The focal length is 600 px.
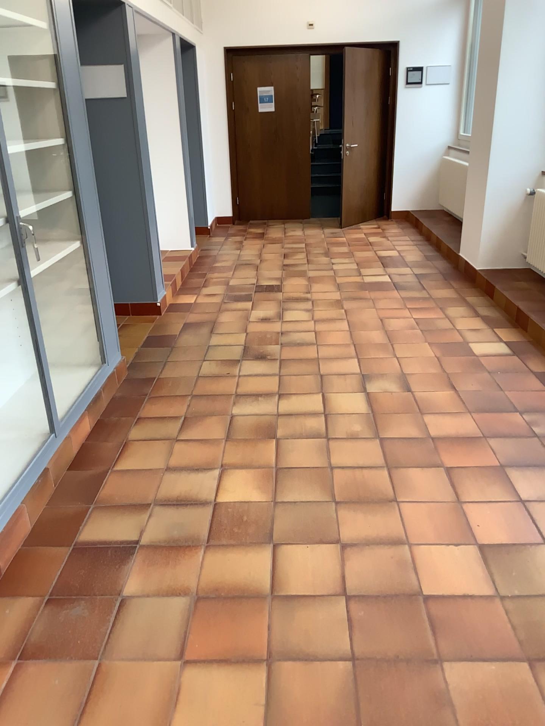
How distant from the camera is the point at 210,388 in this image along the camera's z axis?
3492mm

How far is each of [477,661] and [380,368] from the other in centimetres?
211

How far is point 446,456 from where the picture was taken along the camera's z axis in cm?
274

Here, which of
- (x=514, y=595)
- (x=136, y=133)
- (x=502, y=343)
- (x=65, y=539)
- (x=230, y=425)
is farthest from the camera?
(x=136, y=133)

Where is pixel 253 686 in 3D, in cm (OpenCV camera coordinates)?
(-5, 92, 167)

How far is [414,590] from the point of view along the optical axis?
1987mm

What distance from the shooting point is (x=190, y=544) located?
224cm

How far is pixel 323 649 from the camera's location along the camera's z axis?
5.83 feet

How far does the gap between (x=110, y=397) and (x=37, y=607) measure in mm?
1553

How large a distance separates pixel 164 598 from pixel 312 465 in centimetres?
95

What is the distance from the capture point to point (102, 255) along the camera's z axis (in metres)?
3.39

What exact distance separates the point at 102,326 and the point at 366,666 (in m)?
2.41

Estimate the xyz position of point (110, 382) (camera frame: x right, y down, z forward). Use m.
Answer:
(-0.94, 0.16, 3.52)

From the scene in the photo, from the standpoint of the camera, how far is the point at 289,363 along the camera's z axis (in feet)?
12.5

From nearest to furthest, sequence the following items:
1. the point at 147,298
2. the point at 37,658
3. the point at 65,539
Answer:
1. the point at 37,658
2. the point at 65,539
3. the point at 147,298

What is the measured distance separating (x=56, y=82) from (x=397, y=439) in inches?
94.1

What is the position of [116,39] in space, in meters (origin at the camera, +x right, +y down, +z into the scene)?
(-1.09, -2.23, 4.25)

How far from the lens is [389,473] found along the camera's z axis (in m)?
2.63

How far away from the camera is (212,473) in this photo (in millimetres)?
2676

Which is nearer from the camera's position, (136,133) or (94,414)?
(94,414)

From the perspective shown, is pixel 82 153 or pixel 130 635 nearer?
pixel 130 635

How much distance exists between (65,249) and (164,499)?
4.82 feet

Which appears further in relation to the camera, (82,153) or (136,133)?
(136,133)
